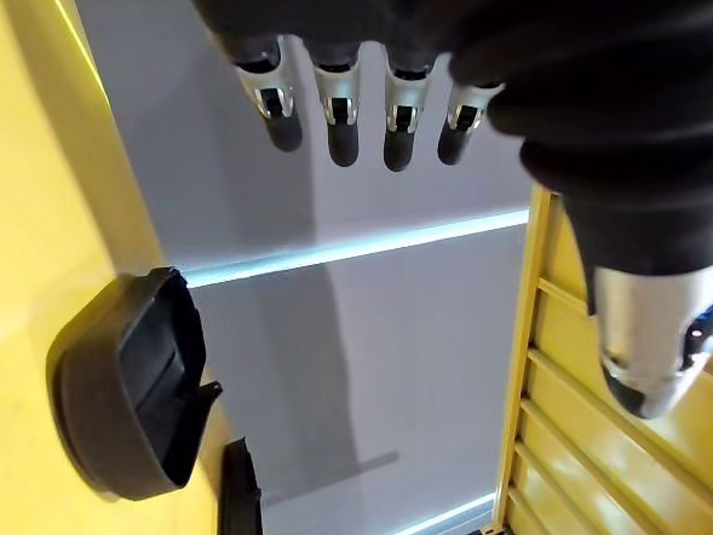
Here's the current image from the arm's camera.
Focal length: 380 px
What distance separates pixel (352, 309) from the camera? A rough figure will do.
Maybe 102 centimeters.

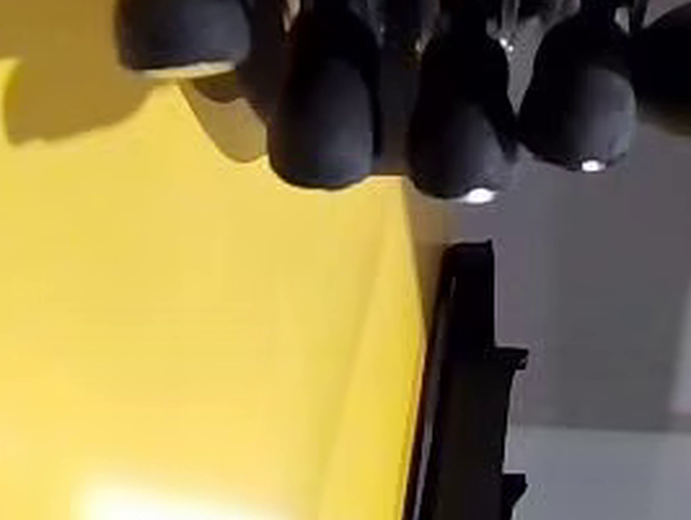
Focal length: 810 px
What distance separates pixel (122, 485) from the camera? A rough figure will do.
Maybe 14 centimeters.

